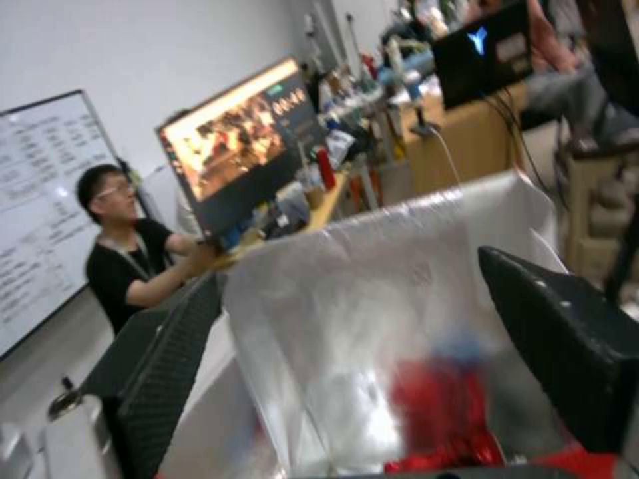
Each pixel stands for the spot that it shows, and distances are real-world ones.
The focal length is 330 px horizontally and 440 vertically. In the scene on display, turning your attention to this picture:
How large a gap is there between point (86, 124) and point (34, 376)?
4.266 feet

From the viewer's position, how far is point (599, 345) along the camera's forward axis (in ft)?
0.224

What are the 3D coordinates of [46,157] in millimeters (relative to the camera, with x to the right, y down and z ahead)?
(-1743, -405, 2056)

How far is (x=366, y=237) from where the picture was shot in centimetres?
27.8

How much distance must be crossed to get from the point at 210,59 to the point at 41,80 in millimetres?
1780

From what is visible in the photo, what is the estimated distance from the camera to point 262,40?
15.244 ft

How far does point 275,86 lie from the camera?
1.337m

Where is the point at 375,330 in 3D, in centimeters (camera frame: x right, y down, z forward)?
(5.2, 6.1, 29.8)

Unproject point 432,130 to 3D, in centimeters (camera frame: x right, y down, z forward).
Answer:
(47.1, -34.3, 132.7)

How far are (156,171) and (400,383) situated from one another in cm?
298.9

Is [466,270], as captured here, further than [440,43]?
No

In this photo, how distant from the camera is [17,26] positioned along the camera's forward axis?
210.6 cm

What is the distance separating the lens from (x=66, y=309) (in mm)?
2196

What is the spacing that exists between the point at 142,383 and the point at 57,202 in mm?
2608

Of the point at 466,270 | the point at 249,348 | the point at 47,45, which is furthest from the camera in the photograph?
the point at 47,45

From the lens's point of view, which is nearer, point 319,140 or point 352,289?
point 352,289

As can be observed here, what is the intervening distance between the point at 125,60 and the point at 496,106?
2871 millimetres

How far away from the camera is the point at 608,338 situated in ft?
0.225

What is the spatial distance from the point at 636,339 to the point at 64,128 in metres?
2.809

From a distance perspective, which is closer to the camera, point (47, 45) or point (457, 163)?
point (457, 163)

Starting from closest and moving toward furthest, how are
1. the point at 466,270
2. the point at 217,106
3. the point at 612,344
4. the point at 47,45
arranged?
the point at 612,344 < the point at 466,270 < the point at 217,106 < the point at 47,45

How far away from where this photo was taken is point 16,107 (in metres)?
1.957

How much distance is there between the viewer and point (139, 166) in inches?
107.80
